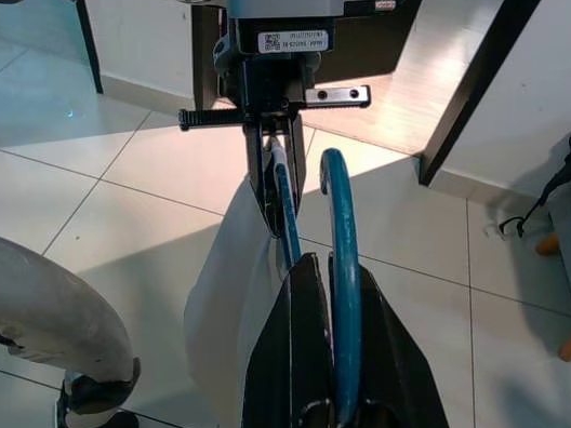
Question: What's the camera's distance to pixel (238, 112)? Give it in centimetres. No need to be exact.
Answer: 28 centimetres

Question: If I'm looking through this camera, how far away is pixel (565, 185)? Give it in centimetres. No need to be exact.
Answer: 110 centimetres

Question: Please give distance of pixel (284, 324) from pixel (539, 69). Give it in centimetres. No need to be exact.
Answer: 116 centimetres

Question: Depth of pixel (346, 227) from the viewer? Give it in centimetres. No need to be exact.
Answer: 8 centimetres

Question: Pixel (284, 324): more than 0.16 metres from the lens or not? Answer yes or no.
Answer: no

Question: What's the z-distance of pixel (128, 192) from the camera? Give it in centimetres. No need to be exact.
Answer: 120 centimetres

